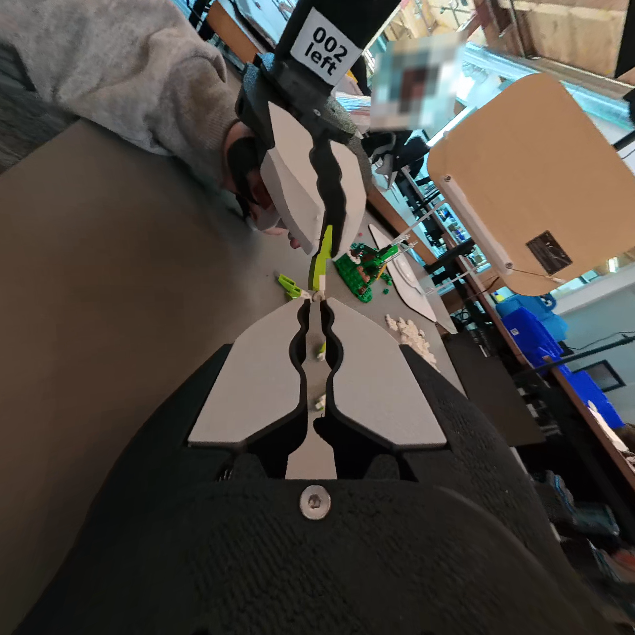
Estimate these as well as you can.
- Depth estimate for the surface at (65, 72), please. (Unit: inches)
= 7
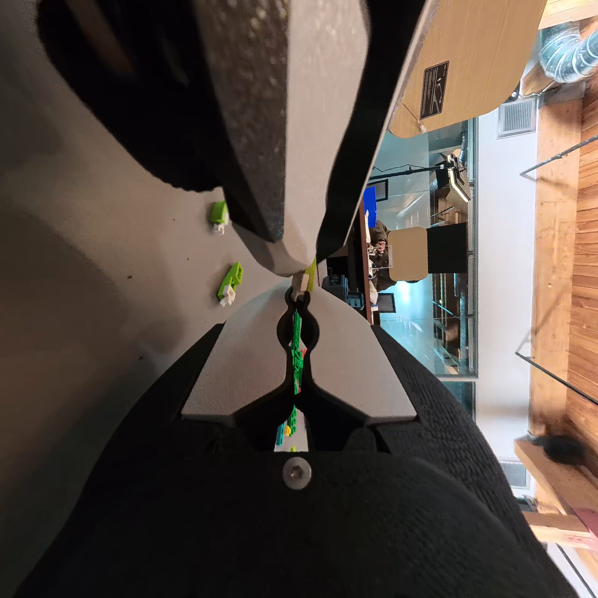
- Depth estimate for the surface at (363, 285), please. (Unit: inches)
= 70
